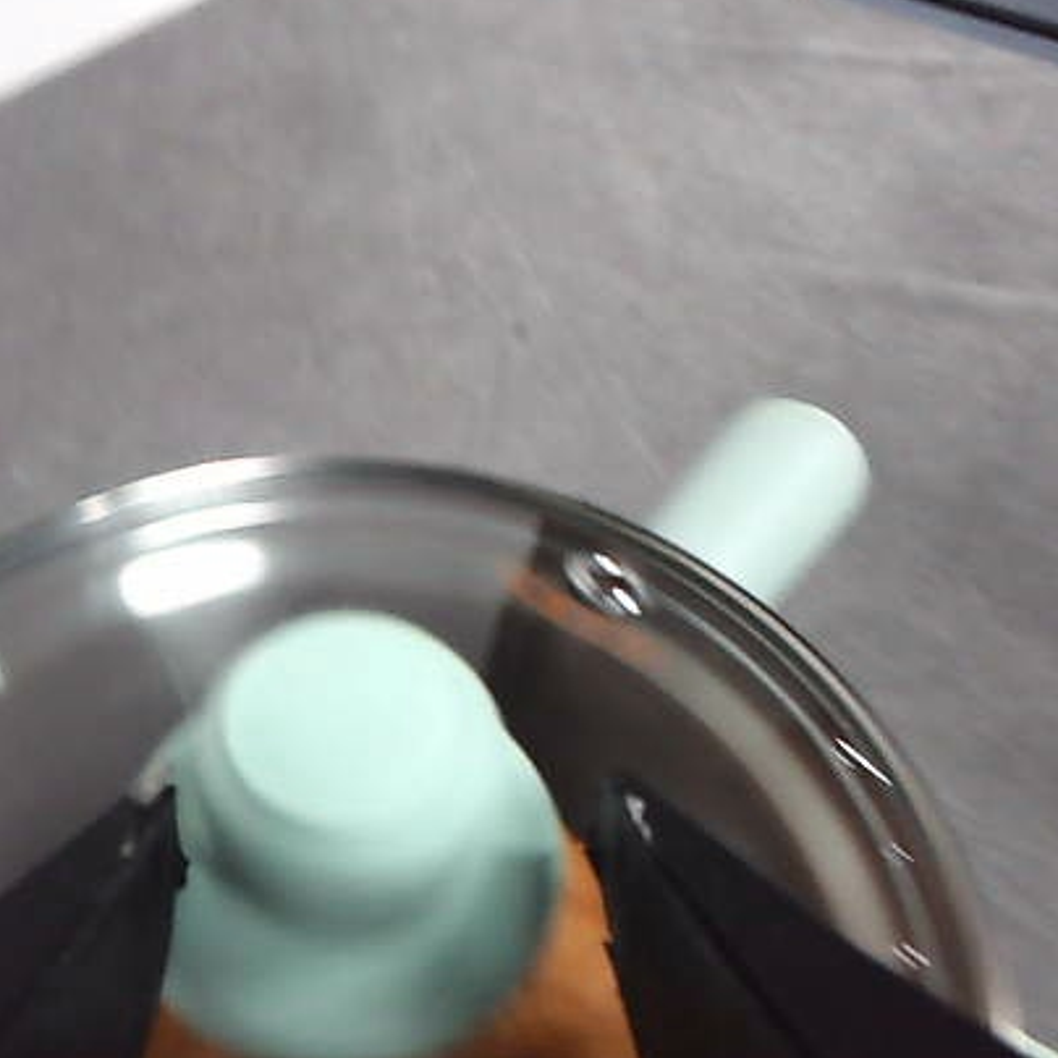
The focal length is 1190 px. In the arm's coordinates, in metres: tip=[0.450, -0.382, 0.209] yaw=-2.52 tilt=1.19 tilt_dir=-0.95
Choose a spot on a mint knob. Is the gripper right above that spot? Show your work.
Mint knob: pixel (365, 826)
Going straight down, the gripper lands at: (388, 768)
Error right in the image ~ -0.002 m
Error up in the image ~ -0.018 m
Image right, in the arm's axes = (cos(yaw), sin(yaw)) = (cos(-2.52), sin(-2.52)) = (-0.813, -0.582)
Image up, in the arm's axes = (-sin(yaw), cos(yaw)) = (0.582, -0.813)
Move = error right * image right + error up * image up = -0.002 * (-0.813, -0.582) + (-0.018) * (0.582, -0.813) = (-0.009, 0.016) m
Target = tip + move = (0.450, -0.382) + (-0.009, 0.016) = (0.441, -0.366) m
Length of the move = sqrt((-0.009)**2 + 0.016**2) = 0.018 m
Lined up (within 0.02 m)? 0.018 < 0.02, so yes
